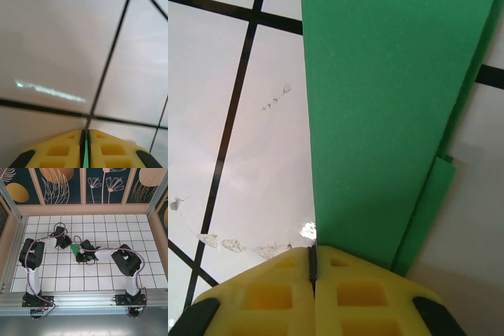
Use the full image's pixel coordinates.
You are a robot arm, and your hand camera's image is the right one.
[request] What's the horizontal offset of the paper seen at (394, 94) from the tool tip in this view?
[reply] right 0.017 m
